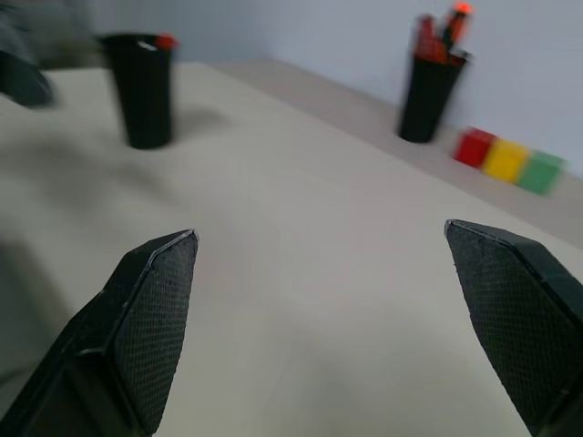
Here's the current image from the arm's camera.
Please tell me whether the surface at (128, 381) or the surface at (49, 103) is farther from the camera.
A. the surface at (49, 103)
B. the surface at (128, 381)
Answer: A
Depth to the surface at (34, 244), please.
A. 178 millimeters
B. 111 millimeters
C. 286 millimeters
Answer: C
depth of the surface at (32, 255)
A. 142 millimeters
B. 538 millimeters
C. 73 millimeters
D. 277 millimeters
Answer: D
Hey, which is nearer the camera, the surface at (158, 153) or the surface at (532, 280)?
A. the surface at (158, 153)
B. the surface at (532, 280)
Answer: B
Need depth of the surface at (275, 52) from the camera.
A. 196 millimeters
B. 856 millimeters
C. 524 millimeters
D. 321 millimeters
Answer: B
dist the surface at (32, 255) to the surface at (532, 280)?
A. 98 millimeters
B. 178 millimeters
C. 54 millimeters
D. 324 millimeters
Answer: D
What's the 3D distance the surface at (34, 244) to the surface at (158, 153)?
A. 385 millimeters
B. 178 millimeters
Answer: B
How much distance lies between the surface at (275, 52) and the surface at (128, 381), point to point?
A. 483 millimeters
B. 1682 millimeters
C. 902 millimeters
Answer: C
